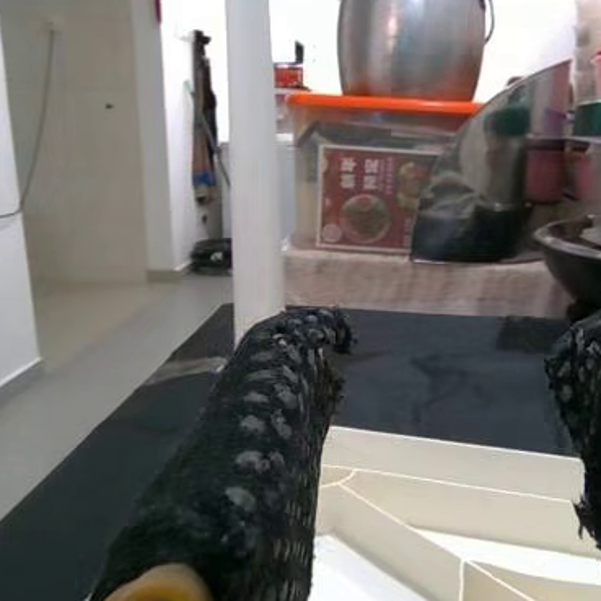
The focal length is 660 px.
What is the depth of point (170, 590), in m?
0.06
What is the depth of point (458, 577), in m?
0.31
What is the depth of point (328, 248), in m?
1.19
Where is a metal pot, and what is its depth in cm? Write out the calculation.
Pixel: (411, 21)
Edges: (339, 26), (484, 34)
Span in the image = sqrt((484 - 339)**2 + (34 - 26)**2) = 145 px
Physical span ~ 26.3 cm
Depth = focal length * physical span / span in the image = 660 * 26.3 / 145 = 119.7 cm
